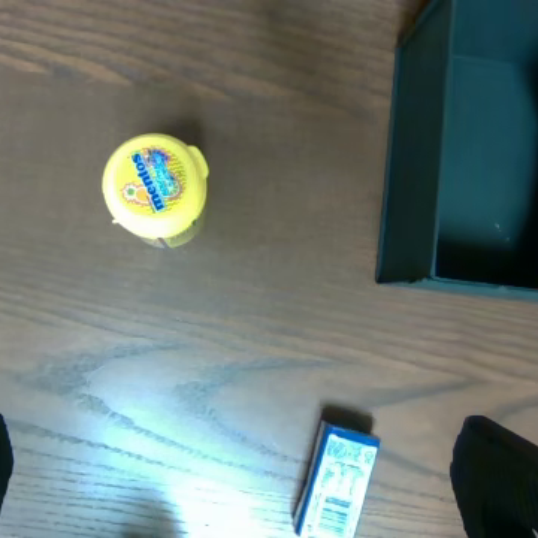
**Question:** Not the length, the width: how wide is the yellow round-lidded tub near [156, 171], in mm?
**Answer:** 56 millimetres.

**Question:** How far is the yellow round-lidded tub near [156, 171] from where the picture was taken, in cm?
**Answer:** 25.7 centimetres.

